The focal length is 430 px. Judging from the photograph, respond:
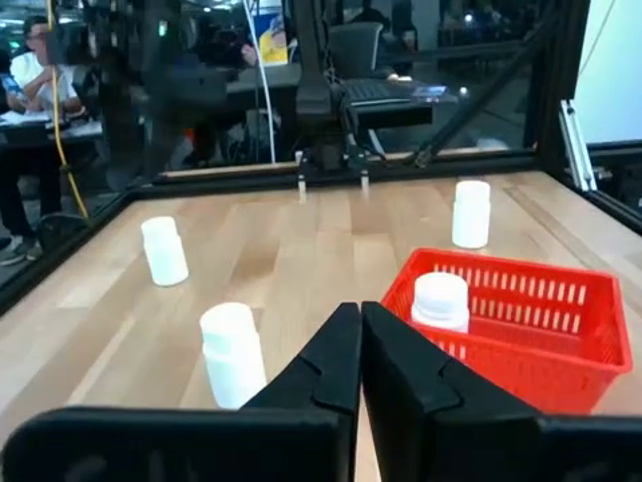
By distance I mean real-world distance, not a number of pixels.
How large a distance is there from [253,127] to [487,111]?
0.553 meters

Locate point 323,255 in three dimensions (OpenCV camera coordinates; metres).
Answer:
(0.002, 0.017, 0.525)

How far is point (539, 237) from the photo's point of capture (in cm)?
52.7

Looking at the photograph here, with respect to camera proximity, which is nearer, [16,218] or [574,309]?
[574,309]

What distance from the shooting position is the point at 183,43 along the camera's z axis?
391 mm

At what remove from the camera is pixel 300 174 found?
75.4cm

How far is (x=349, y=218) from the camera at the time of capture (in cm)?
62.3

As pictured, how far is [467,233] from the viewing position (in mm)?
511

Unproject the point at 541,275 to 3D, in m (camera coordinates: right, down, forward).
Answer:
(0.175, 0.027, 0.349)

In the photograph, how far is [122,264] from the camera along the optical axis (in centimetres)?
53.8

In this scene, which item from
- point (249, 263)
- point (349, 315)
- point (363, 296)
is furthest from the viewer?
point (249, 263)

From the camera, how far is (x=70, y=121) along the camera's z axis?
215.4 centimetres

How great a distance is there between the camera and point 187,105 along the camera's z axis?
0.374m

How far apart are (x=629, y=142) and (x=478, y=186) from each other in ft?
1.567

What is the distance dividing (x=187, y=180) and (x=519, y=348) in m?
0.677

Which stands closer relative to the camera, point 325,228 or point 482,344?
point 482,344

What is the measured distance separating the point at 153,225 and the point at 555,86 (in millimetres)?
646

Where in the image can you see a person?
[43,67]
